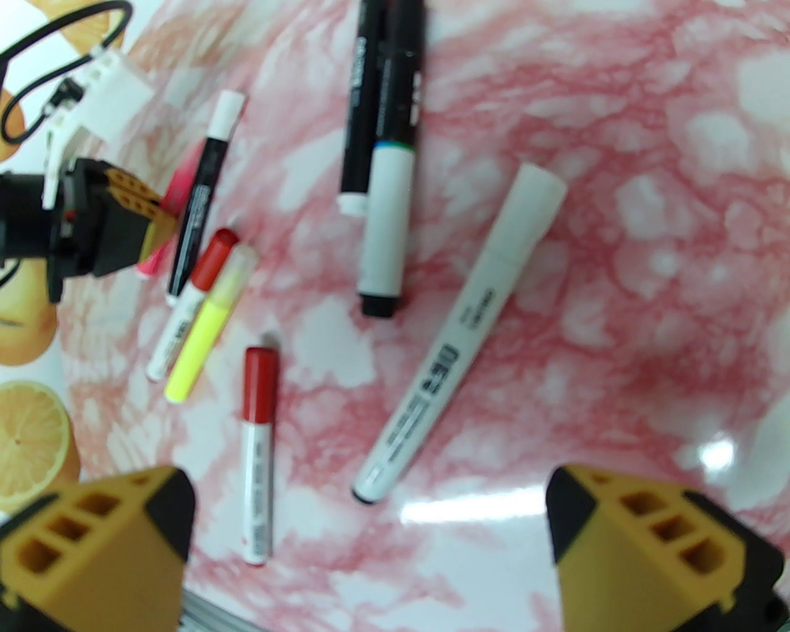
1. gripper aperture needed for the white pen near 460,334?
approximately 0.6 in
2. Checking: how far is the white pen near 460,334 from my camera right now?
approximately 5.2 in
